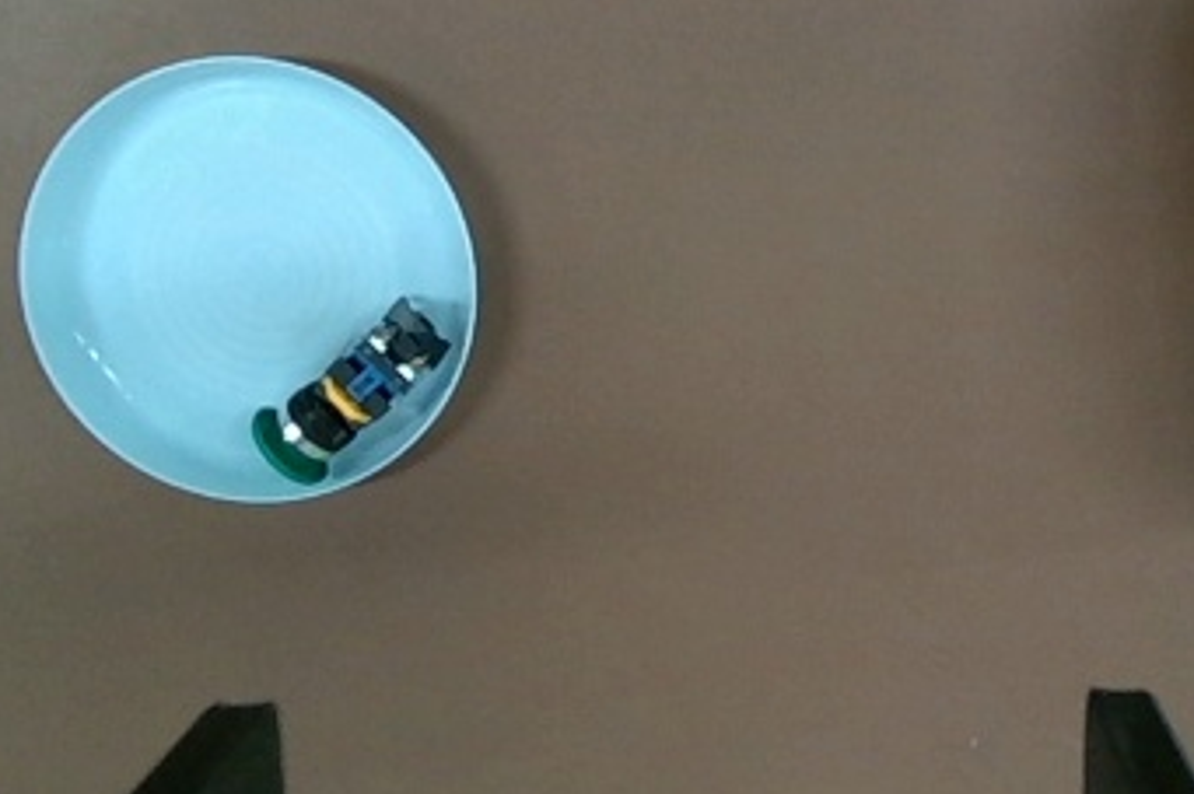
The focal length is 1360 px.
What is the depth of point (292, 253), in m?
0.563
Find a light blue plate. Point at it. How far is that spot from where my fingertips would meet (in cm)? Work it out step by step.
Where the fingertips would meet: pixel (692, 720), depth ≈ 16.4 cm
Light blue plate: pixel (232, 211), depth ≈ 55.9 cm
Forward = object depth - fingertip depth = 55.9 - 16.4 = 39.5 cm
Right of the fingertips ≈ -21.5 cm
Down from the fingertips ≈ -6.1 cm
Straight-line distance = √(forward² + right² + down²) = √(39.5² + (-21.5)² + (-6.1)²) = 45.4 cm
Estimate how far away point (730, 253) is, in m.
0.568
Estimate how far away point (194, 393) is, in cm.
56.9
